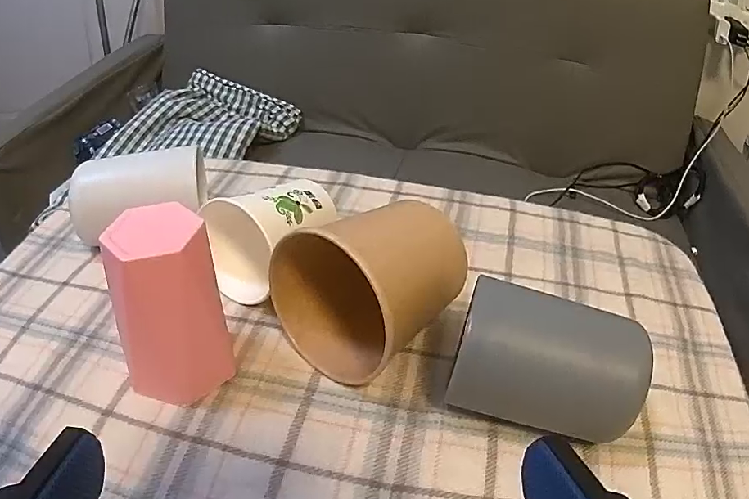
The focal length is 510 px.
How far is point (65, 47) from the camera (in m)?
1.236
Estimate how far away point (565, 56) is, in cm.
77.1
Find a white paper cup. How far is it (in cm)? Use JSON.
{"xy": [108, 187], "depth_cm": 33.7}
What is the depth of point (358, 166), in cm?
88.8
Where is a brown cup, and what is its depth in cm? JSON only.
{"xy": [390, 250], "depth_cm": 24.4}
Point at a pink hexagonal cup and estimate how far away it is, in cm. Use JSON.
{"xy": [158, 265], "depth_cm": 21.6}
